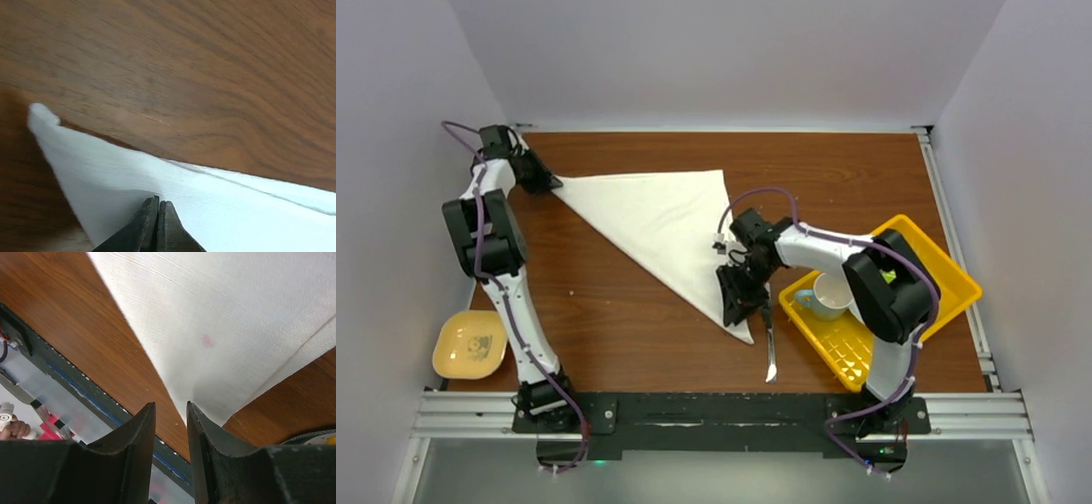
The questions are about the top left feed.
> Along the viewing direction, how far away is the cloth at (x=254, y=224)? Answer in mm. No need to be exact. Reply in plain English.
The camera is 195 millimeters from the cloth at (x=254, y=224).
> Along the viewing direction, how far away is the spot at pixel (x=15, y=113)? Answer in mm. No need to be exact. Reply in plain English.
The camera is 118 millimeters from the spot at pixel (x=15, y=113).
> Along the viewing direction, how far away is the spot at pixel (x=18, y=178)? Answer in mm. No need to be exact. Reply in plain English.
The camera is 123 millimeters from the spot at pixel (x=18, y=178).
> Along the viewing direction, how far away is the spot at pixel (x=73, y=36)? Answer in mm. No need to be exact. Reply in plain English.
The camera is 124 millimeters from the spot at pixel (x=73, y=36).
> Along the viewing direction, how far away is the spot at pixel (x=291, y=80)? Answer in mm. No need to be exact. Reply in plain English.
The camera is 188 millimeters from the spot at pixel (x=291, y=80).
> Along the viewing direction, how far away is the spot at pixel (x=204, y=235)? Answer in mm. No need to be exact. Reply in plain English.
The camera is 176 millimeters from the spot at pixel (x=204, y=235).
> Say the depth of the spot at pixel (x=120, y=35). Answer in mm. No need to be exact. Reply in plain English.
Depth: 132 millimeters.
